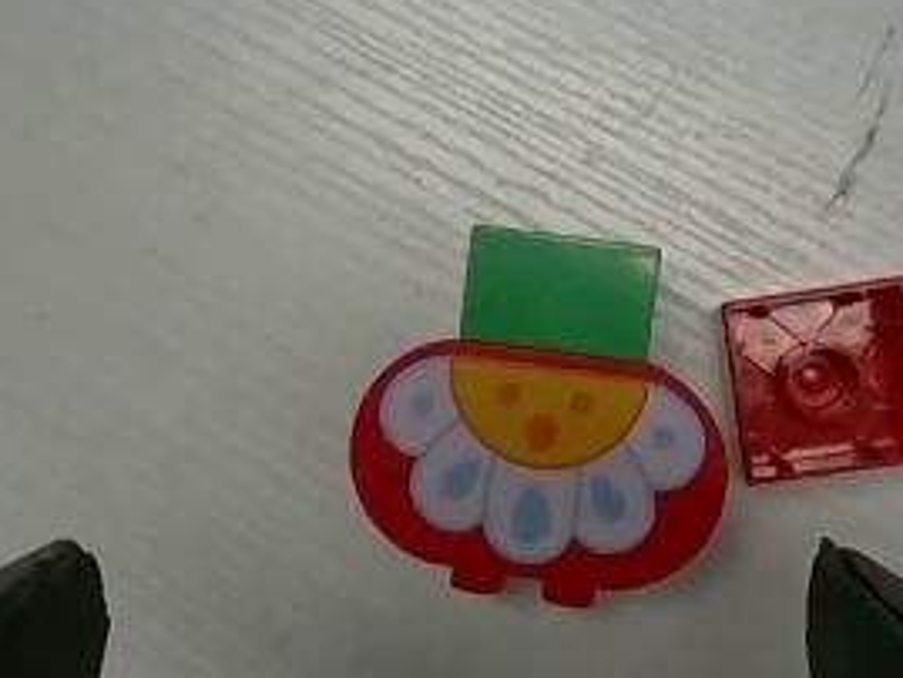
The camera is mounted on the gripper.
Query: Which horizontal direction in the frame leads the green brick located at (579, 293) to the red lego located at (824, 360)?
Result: Right
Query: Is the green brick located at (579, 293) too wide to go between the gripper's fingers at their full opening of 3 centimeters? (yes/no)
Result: No
